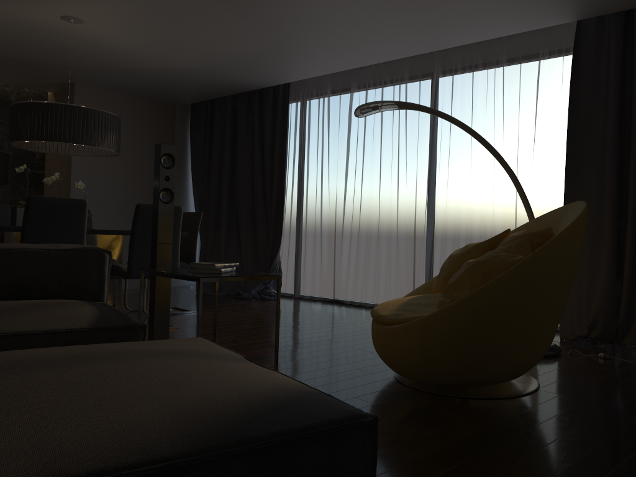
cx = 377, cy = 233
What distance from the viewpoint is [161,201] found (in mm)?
3164

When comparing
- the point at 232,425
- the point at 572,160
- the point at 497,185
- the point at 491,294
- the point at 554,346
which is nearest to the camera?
the point at 232,425

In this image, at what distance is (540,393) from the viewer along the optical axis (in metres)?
2.78

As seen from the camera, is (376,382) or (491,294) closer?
(491,294)

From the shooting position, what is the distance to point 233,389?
120cm

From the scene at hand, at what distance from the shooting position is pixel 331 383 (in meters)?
2.84

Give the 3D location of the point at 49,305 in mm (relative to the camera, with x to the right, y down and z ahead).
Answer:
(-1341, 298, 2232)

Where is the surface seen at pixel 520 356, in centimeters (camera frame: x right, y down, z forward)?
(64, 55, 245)

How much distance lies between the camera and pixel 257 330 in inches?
172

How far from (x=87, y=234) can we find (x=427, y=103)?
3400mm

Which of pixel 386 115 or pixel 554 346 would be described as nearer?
pixel 554 346

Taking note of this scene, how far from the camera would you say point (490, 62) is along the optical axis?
5.21m

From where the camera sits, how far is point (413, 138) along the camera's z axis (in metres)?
5.70

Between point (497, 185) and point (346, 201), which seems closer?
point (497, 185)

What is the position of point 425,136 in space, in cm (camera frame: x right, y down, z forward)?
(49, -100, 563)

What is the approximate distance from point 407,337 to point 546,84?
131 inches

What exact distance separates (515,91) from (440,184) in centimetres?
113

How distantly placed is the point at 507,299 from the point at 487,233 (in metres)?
2.93

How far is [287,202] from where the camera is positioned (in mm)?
6807

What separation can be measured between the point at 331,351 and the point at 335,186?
3.02m

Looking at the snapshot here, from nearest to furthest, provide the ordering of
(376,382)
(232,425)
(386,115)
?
(232,425) < (376,382) < (386,115)

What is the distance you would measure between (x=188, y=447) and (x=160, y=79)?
240 inches

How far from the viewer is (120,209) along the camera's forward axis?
6.99m
